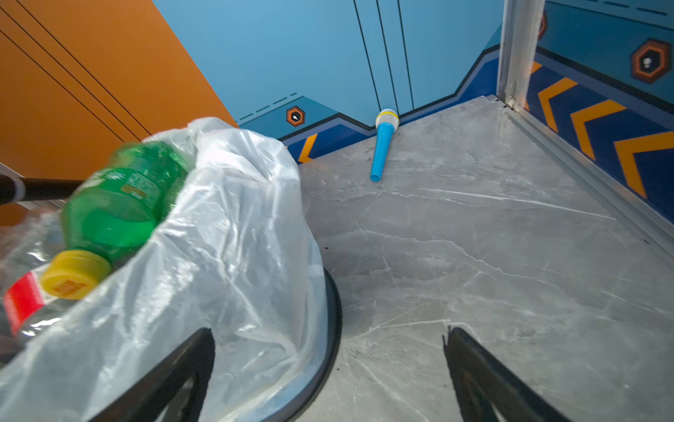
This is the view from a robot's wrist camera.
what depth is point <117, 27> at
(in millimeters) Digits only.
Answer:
425
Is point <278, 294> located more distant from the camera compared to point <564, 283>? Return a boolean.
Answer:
False
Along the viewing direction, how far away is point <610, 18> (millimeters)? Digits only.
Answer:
305
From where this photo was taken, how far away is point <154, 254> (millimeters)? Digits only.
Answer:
126
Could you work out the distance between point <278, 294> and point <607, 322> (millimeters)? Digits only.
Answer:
322
